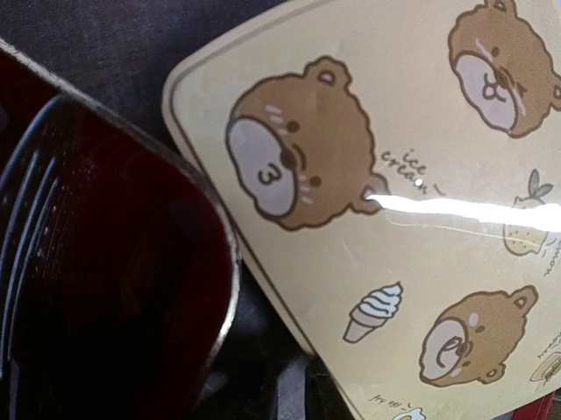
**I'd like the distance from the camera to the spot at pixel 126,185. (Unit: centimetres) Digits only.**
6.4

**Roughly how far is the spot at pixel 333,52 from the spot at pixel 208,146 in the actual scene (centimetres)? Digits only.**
3.7

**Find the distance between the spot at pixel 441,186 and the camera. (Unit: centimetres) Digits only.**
7.0

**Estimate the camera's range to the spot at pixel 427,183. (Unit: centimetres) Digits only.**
7.0

